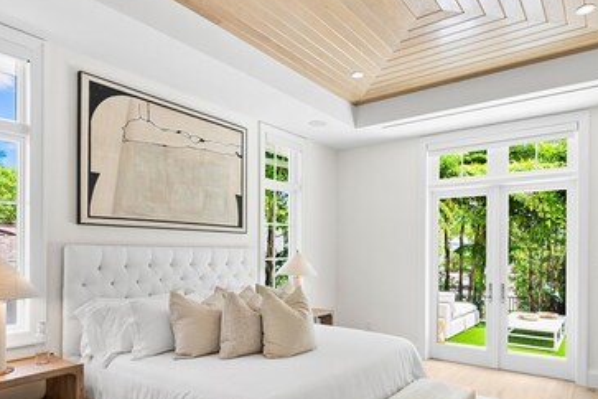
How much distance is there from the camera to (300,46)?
347 centimetres

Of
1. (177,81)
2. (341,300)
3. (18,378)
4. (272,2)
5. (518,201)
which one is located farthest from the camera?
(341,300)

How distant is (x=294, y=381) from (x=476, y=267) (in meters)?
3.31

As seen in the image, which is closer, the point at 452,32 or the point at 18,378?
the point at 18,378

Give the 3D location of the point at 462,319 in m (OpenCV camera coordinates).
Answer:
(1.92, 1.41, 4.60)

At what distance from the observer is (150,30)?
9.24 feet

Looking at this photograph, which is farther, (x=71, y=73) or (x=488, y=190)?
(x=488, y=190)

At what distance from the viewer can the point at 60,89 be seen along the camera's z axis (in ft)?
10.2

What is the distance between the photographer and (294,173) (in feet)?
16.8

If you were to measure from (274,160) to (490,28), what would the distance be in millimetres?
2560

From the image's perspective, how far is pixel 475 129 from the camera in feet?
15.0

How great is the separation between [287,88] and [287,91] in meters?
0.03

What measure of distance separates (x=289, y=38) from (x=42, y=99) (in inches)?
69.0

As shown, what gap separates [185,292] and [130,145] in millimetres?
1233

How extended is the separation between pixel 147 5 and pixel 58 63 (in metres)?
0.83

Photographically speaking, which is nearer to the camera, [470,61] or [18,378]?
[18,378]

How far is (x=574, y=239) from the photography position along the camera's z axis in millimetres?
3927

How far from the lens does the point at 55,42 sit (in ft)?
10.1

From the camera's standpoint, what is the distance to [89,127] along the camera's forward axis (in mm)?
3184

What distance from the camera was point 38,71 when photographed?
2.98 metres

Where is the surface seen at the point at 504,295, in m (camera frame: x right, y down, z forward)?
(2.25, 1.06, 4.27)

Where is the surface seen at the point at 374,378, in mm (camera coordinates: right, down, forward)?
(453, 1056, 2305)

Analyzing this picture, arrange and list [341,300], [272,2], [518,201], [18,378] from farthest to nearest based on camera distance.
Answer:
[341,300] → [518,201] → [272,2] → [18,378]
